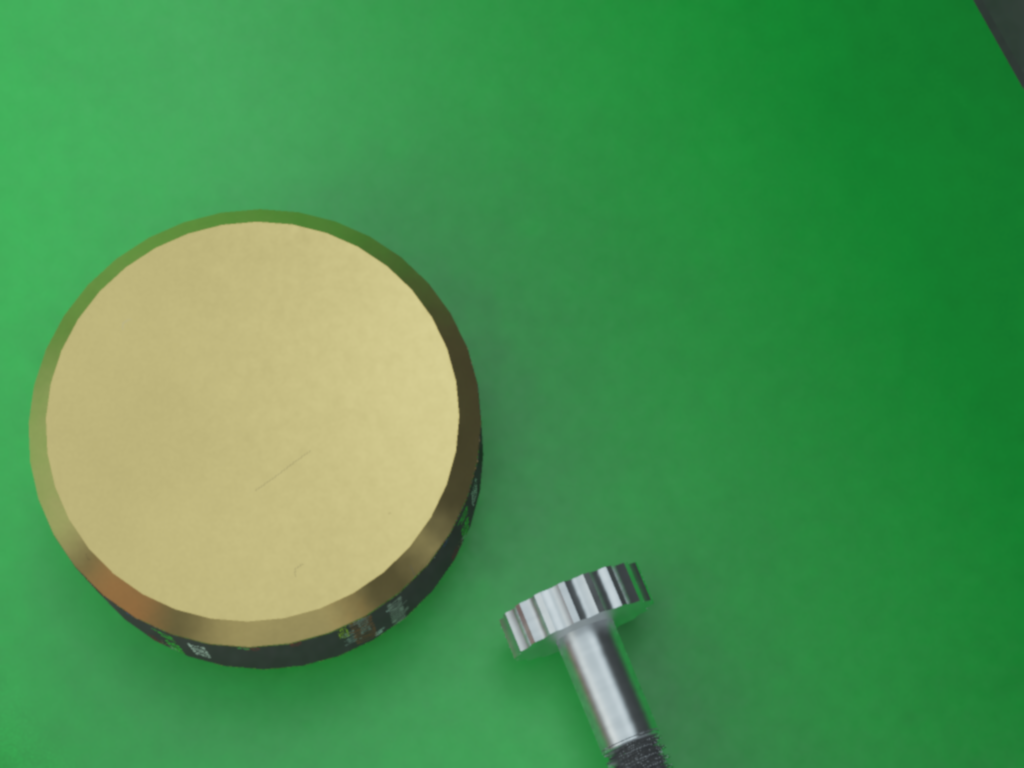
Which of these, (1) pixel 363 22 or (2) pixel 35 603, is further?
(1) pixel 363 22

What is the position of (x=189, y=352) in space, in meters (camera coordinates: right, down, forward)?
(-0.061, -0.006, 0.451)

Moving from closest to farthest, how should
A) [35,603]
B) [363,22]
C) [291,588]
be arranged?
1. [291,588]
2. [35,603]
3. [363,22]

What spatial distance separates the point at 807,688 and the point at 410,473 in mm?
91

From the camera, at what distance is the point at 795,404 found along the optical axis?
0.484m

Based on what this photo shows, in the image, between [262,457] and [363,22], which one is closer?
[262,457]

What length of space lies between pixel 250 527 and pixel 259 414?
2.2 centimetres

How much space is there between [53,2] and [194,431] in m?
0.115

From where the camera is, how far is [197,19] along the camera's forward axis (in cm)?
50.7

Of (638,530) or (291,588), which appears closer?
(291,588)

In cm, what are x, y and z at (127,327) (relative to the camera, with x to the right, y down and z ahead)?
(-7.2, -1.1, 45.3)

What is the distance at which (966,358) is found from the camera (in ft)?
1.598

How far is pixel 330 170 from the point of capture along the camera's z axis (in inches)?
19.62

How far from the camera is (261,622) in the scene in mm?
438

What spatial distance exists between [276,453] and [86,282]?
0.235 ft

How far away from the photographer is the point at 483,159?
1.636 ft

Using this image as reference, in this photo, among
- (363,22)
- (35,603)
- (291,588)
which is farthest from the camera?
(363,22)

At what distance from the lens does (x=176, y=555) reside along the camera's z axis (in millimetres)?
441

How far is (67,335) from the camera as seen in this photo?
45.3 cm

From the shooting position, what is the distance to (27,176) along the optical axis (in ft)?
1.634

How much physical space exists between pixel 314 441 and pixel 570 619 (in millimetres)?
58

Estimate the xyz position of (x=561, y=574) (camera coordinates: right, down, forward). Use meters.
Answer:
(0.010, 0.038, 0.475)
